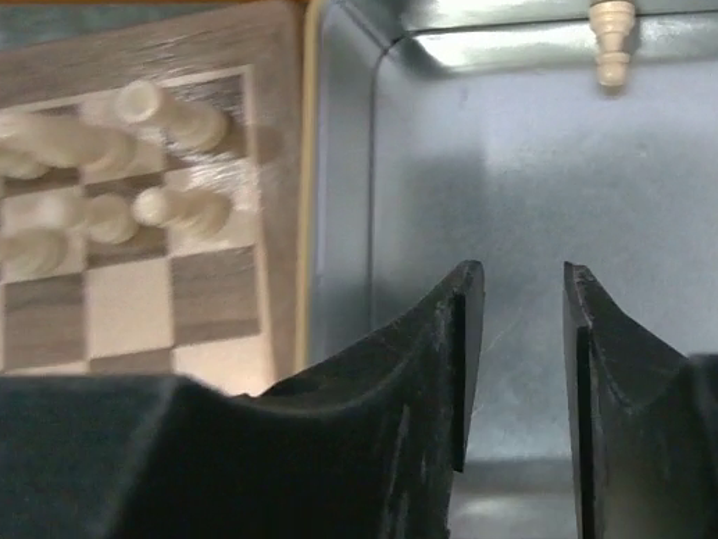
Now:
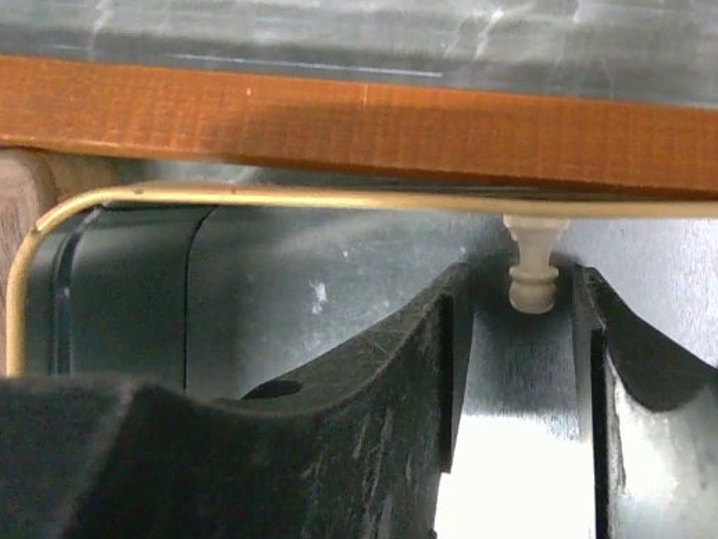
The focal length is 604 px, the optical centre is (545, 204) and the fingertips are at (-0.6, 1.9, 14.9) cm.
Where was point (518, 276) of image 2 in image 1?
[602, 59]
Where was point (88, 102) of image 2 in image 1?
out of view
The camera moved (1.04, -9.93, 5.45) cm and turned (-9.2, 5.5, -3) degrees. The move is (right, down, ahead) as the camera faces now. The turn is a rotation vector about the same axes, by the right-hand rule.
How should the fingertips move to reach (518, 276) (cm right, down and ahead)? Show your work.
Same point in image 1: (602, 59)
Lens distortion: small
With the camera's turn undone = (602, 59) rotated by (9.2, -5.5, 3) degrees = (556, -46)
Disparity in y = -46 - 276 = -322 px
Pixels from centre = -46 - 204 = -250 px
Depth = (focal length * move down - pixels from centre * move ahead) / disparity = (604 * (-9.93) - (-250) * 5.45) / (-322) = (-5997.72 - (-1362.5)) / (-322) = -4635.22 / (-322) = 14.4 cm
Right of the camera = (x - centre x) * depth / focal length = (518 - 545) * 14.4 / 604 = -0.6 cm
Down from the camera = (y - centre y) * depth / focal length = (276 - 204) * 14.4 / 604 = 1.7 cm
Offset = (right, down, depth) - fingertips = (-0.6, 1.7, 14.4) - (-0.6, 1.9, 14.9) = (0.0, -0.2, -0.5) cm
Between the fingers? yes
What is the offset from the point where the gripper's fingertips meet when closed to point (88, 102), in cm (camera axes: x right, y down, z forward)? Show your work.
Same point in image 1: out of view, so can't triangulate
Estimated depth: about 13.3 cm
Right of the camera = (x - centre x) * depth / focal length = (88 - 545) * 13.3 / 604 = -10.1 cm
Down from the camera = (y - centre y) * depth / focal length = (102 - 204) * 13.3 / 604 = -2.2 cm
Offset = (right, down, depth) - fingertips = (-10.1, -2.2, 13.3) - (-0.6, 1.9, 14.9) = (-9.5, -4.1, -1.6) cm
Between the fingers? no
